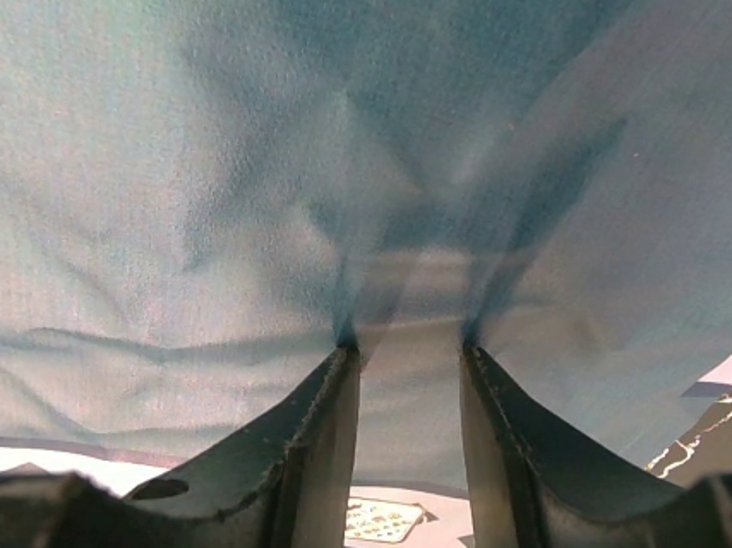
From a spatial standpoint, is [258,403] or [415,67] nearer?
[415,67]

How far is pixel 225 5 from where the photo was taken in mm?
93

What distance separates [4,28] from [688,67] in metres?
0.098

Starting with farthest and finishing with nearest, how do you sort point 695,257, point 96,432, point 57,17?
point 96,432, point 695,257, point 57,17

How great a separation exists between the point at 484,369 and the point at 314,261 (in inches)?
1.49

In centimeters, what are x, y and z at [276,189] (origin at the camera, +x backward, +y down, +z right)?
(-11.6, -1.4, -1.5)

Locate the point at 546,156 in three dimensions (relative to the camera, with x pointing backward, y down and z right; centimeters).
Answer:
(-10.9, -1.9, 3.0)

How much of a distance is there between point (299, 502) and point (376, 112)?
5.8 centimetres

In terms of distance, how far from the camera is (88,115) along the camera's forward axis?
0.346 feet

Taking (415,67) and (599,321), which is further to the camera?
(599,321)

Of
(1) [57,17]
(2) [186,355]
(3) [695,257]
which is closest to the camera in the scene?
(1) [57,17]

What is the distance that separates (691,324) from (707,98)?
0.184 feet

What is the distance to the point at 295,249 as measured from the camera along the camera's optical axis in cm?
12.6

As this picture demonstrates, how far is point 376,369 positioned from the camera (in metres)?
0.153

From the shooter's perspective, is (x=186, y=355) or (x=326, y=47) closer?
(x=326, y=47)

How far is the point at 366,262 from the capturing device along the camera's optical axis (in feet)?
0.422

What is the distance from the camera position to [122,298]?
0.446 feet

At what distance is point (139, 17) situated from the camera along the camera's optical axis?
9.4 centimetres

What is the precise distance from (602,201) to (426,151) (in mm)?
33

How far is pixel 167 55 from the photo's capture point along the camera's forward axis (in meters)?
0.098

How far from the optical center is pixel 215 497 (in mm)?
72

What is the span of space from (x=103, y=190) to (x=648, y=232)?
9.6 cm

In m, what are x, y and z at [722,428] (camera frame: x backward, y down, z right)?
(-0.175, 0.042, 0.096)
